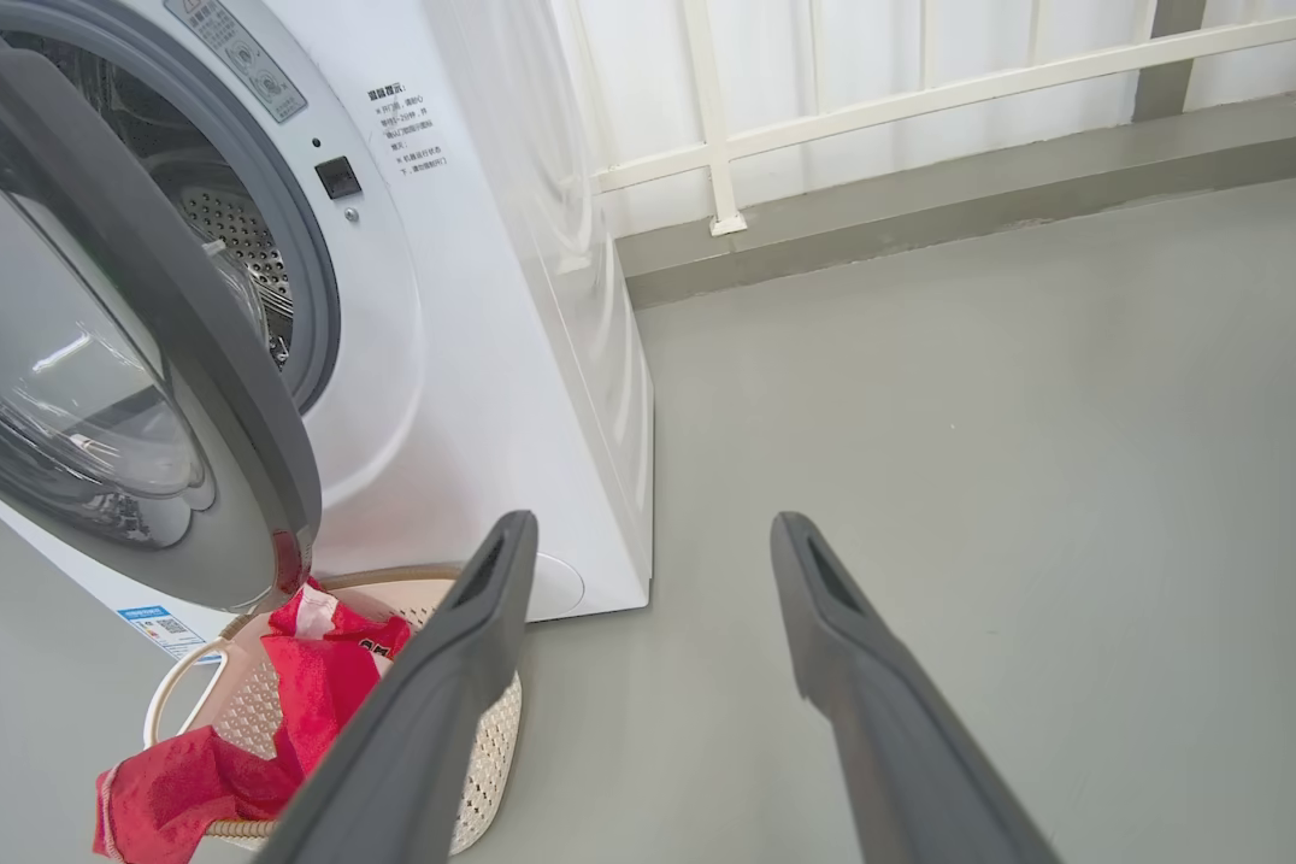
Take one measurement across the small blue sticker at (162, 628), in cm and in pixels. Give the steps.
Physical span ≈ 8.0 cm
Edges: (136, 608), (192, 650)
Span in pixels = √((192 - 136)² + (650 - 608)²) = 70 px
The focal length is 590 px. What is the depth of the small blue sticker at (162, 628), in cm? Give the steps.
Distance from the camera = focal length × physical span / span in pixels = 590 × 8.0 / 70 = 67.4 cm
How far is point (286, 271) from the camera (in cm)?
42.4
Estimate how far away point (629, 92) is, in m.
1.209
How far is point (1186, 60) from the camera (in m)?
1.152
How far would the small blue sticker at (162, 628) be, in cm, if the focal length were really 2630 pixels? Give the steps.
Distance from the camera = focal length × physical span / span in pixels = 2630 × 8.0 / 70 = 300.6 cm
